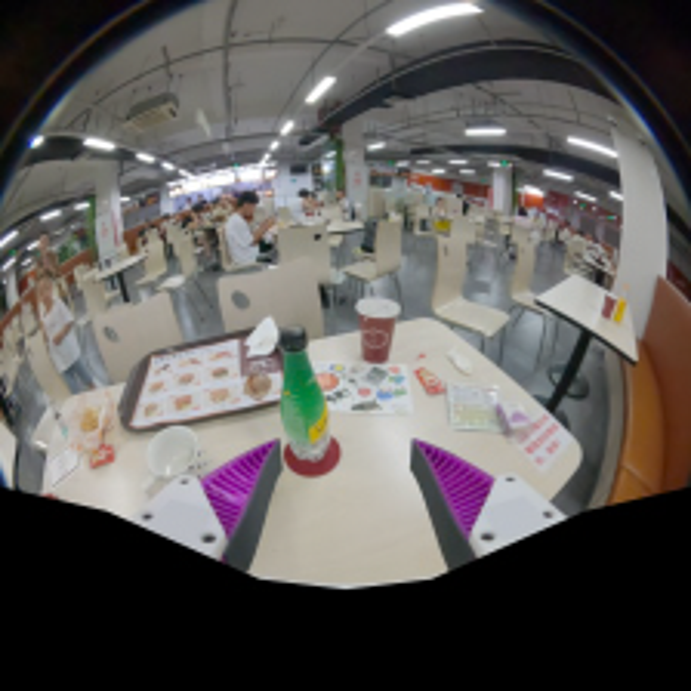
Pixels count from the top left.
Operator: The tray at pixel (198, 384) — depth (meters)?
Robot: 0.519 m
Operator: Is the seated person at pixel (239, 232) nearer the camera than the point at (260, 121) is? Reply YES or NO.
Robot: YES
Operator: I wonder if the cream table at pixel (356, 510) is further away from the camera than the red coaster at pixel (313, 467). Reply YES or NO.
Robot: NO
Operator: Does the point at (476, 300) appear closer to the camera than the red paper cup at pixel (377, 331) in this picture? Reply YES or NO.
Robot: NO
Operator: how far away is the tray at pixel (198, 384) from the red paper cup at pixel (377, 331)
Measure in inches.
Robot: 15.8 in
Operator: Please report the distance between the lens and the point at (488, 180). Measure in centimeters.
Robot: 622.0 cm
